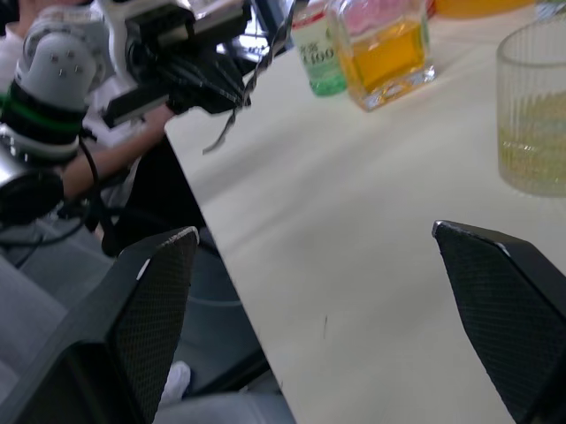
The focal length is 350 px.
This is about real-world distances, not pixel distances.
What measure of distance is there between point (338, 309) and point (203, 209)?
205 millimetres

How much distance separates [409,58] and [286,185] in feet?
0.647

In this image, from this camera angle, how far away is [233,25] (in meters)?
0.226

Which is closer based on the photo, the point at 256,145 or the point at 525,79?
the point at 525,79

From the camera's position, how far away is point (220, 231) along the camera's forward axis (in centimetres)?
33.9

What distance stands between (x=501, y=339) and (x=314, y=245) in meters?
0.206

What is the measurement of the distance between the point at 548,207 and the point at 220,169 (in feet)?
1.081

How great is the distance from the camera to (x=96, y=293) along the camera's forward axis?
0.063 meters

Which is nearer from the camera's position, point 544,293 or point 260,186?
point 544,293

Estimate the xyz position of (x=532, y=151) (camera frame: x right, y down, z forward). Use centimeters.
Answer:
(16.3, -3.6, 22.1)

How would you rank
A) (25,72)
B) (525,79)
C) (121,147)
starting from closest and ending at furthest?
(525,79) < (25,72) < (121,147)

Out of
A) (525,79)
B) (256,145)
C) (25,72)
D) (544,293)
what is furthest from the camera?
(256,145)

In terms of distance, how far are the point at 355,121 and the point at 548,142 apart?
21.1cm

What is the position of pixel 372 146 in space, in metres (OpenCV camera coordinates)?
(0.093, -0.062, 0.349)

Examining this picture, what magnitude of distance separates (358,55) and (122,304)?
1.228ft

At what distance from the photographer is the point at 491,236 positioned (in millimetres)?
80

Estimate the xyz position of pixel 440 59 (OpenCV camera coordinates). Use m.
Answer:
(0.202, -0.186, 0.433)

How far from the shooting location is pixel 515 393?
0.070 metres

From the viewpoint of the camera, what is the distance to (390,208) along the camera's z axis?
27.6 centimetres

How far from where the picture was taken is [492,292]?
0.076m

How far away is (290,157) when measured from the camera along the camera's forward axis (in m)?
0.393

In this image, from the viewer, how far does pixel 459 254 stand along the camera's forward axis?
3.57 inches

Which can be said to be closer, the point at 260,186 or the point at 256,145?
the point at 260,186
